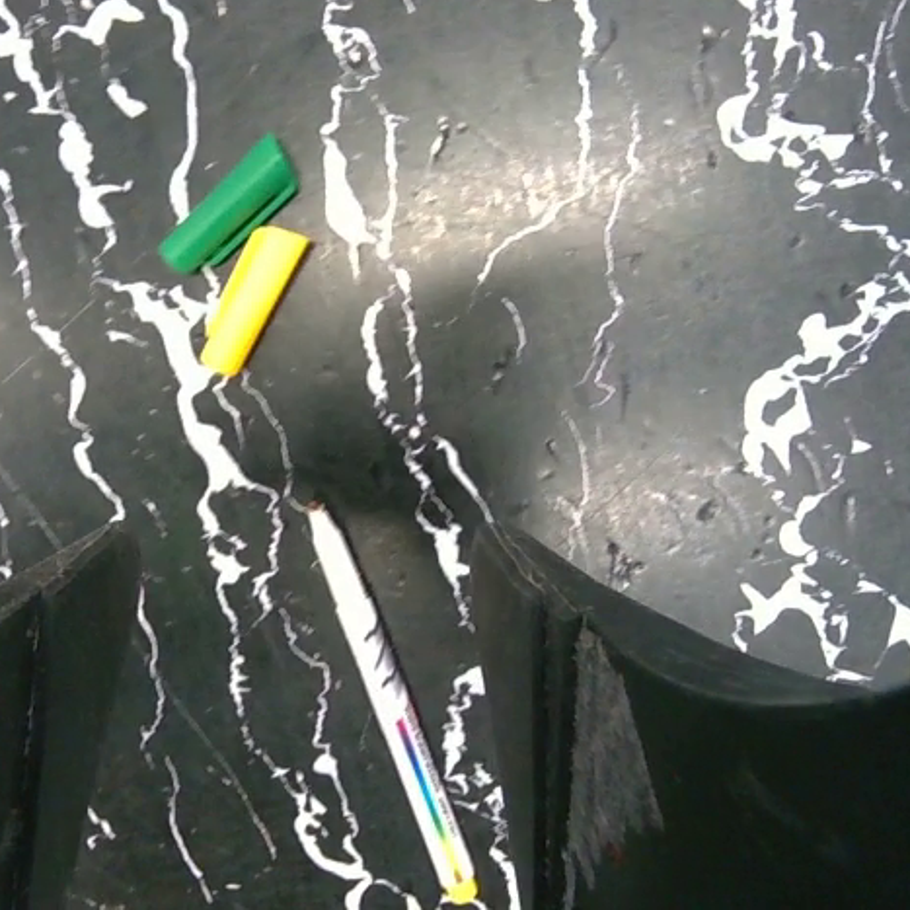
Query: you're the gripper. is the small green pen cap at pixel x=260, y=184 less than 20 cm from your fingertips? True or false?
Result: True.
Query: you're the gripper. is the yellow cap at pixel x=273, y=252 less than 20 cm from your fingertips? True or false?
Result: True.
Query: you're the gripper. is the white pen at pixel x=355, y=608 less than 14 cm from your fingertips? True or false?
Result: True.
